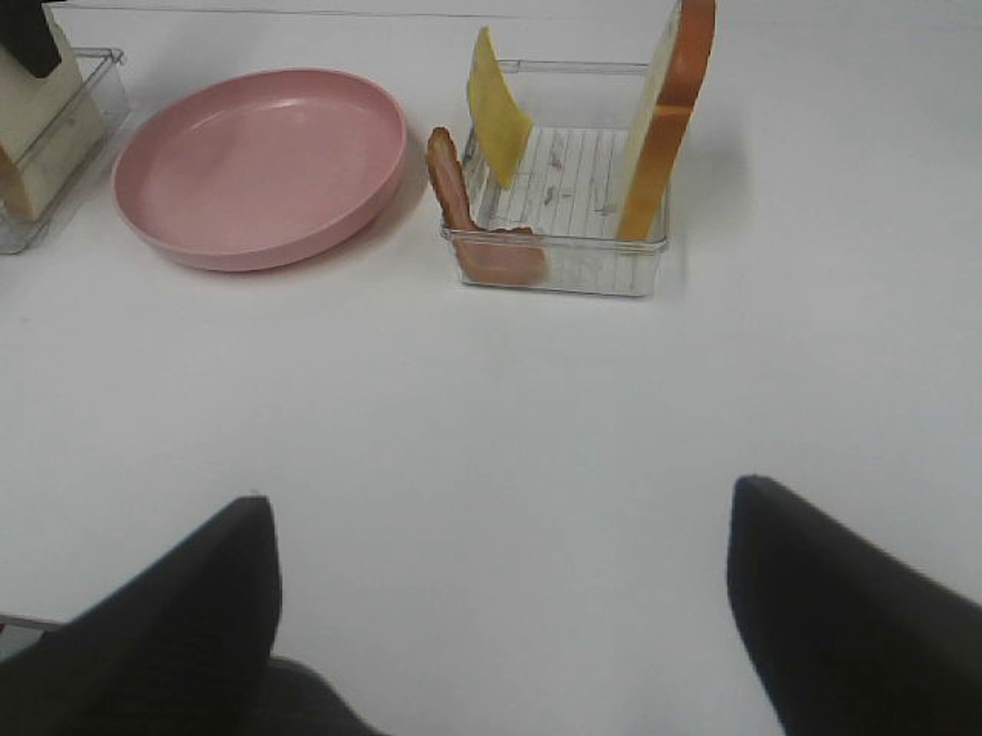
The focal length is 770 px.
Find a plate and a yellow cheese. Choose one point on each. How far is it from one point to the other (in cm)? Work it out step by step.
Plate: at (267, 167), depth ≈ 56.4 cm
Yellow cheese: at (502, 129), depth ≈ 54.1 cm
Gap across the image ≈ 17.3 cm
Depth gap = 56.4 − 54.1 = 2.3 cm
Straight-line distance = √(gap across the image² + depth gap²) = √(17.3² + 2.3²) = 17.5 cm
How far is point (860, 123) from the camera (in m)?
0.564
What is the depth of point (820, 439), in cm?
39.6
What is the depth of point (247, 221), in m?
0.527
